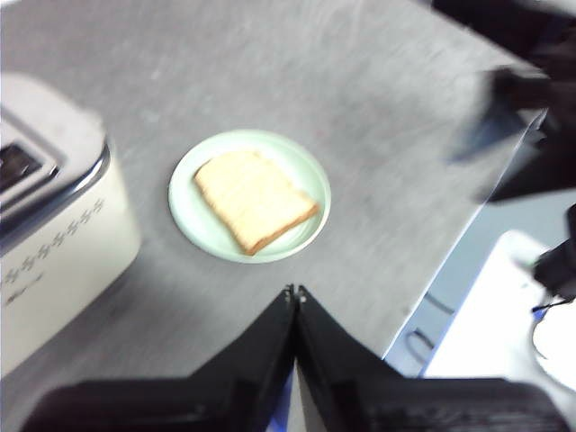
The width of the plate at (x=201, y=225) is 21 cm.
